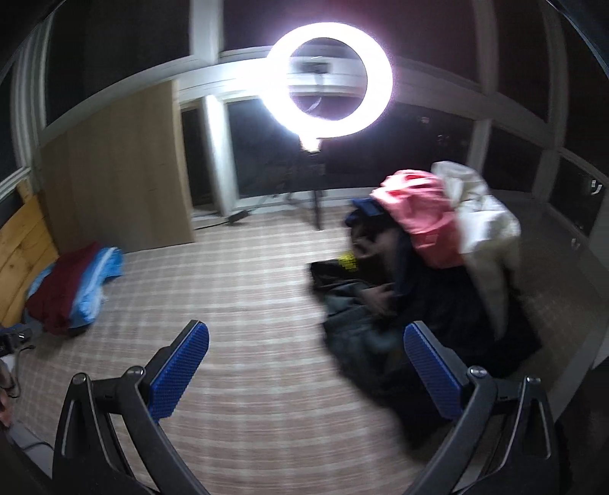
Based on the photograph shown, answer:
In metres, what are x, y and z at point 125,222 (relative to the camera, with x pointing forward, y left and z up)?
(0.542, 0.515, 0.098)

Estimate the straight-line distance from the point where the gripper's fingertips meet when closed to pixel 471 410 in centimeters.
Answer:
9.8

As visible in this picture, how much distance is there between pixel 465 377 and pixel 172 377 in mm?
101

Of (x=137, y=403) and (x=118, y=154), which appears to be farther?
(x=118, y=154)

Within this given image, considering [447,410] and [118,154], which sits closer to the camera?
[447,410]

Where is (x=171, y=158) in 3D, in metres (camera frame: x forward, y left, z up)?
(0.479, 0.321, 0.238)

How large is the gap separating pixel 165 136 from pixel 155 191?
14.5 centimetres

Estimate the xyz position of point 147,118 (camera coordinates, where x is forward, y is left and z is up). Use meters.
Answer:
(0.418, 0.386, 0.340)

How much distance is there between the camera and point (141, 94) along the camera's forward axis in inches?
15.11

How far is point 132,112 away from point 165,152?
0.537ft

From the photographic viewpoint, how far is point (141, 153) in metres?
0.458

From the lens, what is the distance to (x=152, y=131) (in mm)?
438

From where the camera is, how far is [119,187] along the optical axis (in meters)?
0.489

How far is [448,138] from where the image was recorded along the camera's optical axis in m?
0.670

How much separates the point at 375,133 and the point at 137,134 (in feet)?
2.280

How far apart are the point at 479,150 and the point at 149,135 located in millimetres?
1070

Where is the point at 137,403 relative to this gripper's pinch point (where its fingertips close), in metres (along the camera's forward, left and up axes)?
(-0.085, 0.047, -0.005)

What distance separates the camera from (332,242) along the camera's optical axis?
0.556m

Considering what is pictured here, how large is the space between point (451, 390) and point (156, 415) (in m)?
0.096

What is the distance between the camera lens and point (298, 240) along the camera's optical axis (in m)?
0.567

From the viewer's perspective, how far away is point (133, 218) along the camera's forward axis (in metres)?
0.540

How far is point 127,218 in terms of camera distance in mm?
538

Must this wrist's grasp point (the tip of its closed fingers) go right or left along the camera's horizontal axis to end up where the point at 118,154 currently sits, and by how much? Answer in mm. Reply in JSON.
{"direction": "left", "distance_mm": 495}
